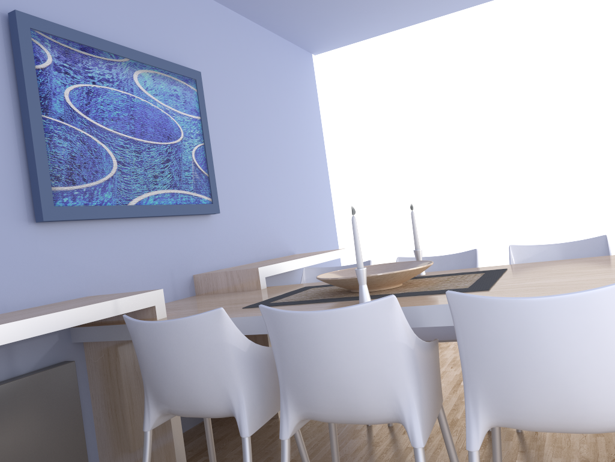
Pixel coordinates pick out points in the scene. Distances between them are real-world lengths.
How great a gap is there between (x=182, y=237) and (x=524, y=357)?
2.25 metres

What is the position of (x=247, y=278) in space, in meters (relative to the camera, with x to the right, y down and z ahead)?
(-0.34, 0.26, 2.99)

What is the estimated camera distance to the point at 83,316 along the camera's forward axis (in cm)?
190

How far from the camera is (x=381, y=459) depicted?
7.39ft

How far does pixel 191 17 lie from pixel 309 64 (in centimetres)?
174

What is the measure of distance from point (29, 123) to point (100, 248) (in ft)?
2.16

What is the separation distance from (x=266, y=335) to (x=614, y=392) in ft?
6.48

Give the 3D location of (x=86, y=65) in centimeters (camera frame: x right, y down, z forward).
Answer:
(-106, -80, 256)

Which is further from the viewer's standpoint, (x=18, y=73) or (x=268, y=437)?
(x=268, y=437)

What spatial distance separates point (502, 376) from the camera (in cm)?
132

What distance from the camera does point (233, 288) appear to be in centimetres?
304

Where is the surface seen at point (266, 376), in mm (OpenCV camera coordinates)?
(-143, 505, 1856)

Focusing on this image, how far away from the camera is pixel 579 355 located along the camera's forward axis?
1.22 meters

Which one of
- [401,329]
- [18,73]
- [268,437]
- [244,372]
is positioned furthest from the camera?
[268,437]

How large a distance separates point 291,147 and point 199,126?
1328mm

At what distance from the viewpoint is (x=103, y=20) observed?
278cm

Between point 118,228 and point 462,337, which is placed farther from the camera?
point 118,228

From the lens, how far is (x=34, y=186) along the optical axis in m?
2.26

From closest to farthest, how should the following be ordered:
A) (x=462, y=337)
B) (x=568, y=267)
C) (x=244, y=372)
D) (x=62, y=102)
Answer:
(x=462, y=337) < (x=244, y=372) < (x=568, y=267) < (x=62, y=102)

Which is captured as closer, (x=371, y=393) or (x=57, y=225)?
(x=371, y=393)

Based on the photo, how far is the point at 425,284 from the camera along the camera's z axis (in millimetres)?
2142

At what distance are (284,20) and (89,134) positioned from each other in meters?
2.27

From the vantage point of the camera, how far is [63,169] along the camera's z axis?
2.37m
